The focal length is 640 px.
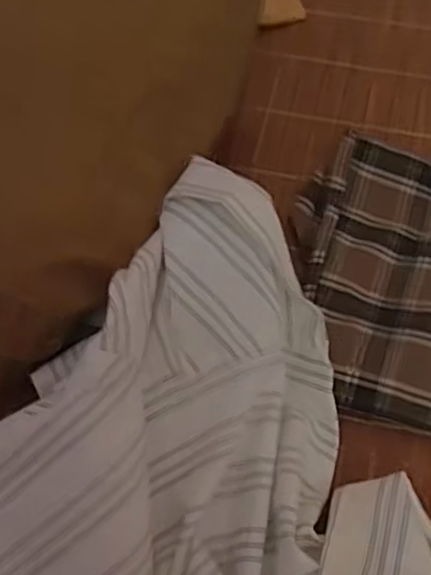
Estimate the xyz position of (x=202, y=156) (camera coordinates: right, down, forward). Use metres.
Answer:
(-0.009, -0.079, 0.421)

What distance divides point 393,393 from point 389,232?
0.13 metres

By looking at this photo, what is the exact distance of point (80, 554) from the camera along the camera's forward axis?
0.974ft

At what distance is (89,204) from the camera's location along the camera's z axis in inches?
15.01

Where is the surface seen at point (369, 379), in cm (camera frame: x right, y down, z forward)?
(9.7, 5.9, 40.1)

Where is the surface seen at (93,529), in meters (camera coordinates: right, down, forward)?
(-0.060, 0.118, 0.299)

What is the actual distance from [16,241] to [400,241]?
263mm

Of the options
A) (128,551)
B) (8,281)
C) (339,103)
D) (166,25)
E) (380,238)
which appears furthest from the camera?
(339,103)

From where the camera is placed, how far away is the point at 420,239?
46.9 cm

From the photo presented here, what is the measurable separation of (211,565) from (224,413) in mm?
83

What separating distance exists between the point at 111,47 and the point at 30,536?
279 millimetres

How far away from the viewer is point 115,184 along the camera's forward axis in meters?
0.39

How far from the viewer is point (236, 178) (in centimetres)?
40.0

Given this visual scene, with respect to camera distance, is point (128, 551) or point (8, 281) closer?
point (128, 551)

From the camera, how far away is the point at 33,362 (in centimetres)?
36.9

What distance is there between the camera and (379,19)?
60.6 cm

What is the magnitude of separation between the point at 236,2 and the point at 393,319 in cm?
22.2

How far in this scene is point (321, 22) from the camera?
1.975 feet

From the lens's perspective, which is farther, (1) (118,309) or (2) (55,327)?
(2) (55,327)

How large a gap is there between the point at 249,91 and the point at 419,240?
19.1 cm

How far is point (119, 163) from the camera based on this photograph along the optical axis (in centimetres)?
39.0

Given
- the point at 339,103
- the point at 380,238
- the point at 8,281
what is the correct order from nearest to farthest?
the point at 8,281 → the point at 380,238 → the point at 339,103

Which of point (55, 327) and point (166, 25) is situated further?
point (166, 25)
